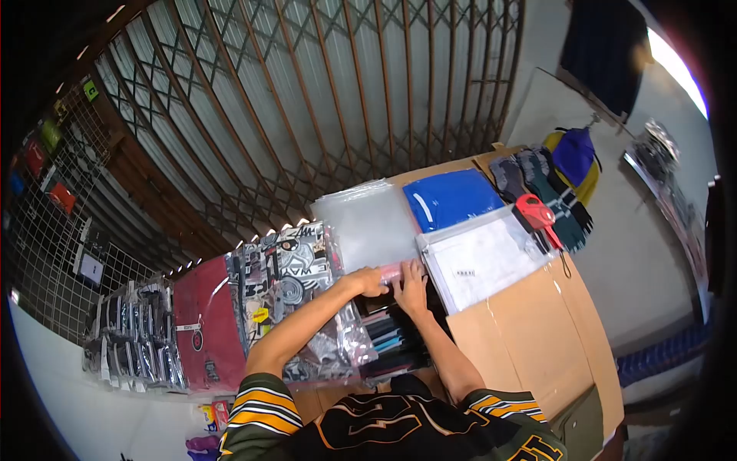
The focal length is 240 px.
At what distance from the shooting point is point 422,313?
0.557 m

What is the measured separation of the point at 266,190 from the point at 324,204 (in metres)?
0.884

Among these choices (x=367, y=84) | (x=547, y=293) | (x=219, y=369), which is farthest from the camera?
(x=367, y=84)

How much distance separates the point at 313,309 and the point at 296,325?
50mm

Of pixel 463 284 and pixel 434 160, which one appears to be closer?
pixel 463 284

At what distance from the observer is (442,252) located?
660 millimetres

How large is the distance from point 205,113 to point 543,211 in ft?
5.501

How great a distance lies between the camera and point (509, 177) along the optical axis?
2.726ft

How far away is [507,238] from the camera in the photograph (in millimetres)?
655

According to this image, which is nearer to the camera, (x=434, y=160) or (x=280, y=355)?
(x=280, y=355)

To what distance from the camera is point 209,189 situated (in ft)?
4.576

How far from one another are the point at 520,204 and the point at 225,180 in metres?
1.650

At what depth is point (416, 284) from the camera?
1.990ft

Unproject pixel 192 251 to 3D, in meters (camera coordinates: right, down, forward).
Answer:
(-1.669, 0.147, 1.846)

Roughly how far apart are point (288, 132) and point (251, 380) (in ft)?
4.386

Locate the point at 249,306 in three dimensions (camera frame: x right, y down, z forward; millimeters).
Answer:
(-299, 183, 544)

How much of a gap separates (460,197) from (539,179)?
409 mm

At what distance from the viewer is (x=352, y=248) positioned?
0.787 metres

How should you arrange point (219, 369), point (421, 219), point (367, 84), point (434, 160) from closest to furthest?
point (219, 369) → point (421, 219) → point (367, 84) → point (434, 160)

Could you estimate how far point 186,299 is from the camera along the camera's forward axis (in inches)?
19.88

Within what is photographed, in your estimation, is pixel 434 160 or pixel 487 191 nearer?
pixel 487 191

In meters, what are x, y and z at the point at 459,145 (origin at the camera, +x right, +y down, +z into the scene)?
(0.775, -0.736, 1.704)

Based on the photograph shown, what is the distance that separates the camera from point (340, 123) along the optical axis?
4.286 feet
